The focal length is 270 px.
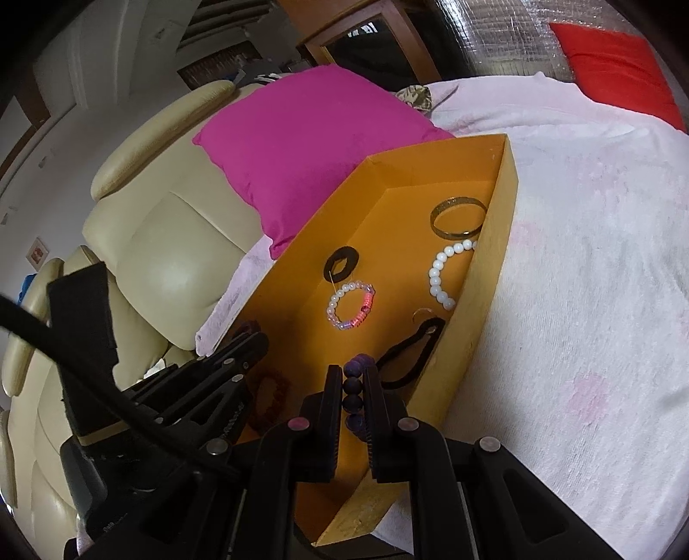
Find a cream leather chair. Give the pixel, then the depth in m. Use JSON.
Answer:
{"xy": [164, 241], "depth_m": 0.411}

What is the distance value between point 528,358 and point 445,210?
0.18 m

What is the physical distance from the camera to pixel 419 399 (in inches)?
4.56

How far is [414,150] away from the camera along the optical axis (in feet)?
0.92

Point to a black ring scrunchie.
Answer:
(342, 264)

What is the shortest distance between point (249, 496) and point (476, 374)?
0.15 metres

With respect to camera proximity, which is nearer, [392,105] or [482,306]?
[482,306]

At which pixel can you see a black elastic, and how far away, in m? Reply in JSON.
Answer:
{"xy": [409, 353], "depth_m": 0.187}

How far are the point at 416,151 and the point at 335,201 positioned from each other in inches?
4.78

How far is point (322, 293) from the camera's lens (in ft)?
0.95

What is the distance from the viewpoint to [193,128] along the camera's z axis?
499 millimetres

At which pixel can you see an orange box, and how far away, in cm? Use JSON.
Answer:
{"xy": [487, 276], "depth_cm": 15.9}

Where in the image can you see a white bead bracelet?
[444, 276]

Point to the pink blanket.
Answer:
[581,302]

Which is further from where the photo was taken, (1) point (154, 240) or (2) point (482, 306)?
(1) point (154, 240)

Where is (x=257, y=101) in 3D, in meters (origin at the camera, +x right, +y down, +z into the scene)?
(-0.175, -0.389, 0.375)

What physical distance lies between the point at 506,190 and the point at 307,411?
0.739 feet

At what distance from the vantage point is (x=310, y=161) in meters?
0.36

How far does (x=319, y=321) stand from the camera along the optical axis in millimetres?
261

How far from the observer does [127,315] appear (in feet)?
1.56

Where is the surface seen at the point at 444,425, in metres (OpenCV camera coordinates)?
(0.060, 0.077, 0.147)

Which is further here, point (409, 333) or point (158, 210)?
point (158, 210)

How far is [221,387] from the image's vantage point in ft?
0.41
